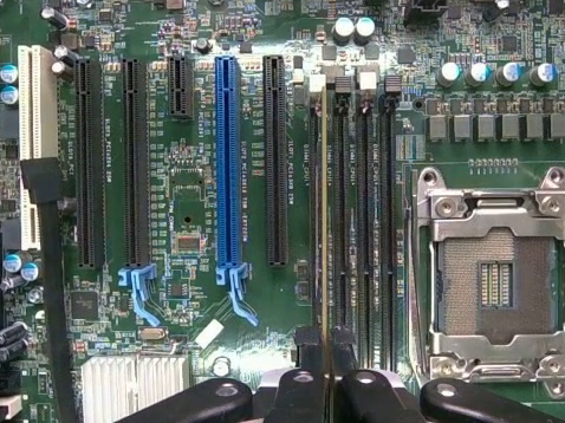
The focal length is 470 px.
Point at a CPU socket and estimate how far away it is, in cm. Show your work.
Position in the image: (500, 316)
Endpoints: (497, 189), (497, 381)
Apparent size = 381 − 189 = 192 px
Actual size ≈ 8.4 cm
Depth = focal length × actual size ÷ apparent size = 470 × 8.4 ÷ 192 = 20.6 cm
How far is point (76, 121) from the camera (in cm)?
20.2
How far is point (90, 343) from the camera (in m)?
0.208
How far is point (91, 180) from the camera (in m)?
0.203
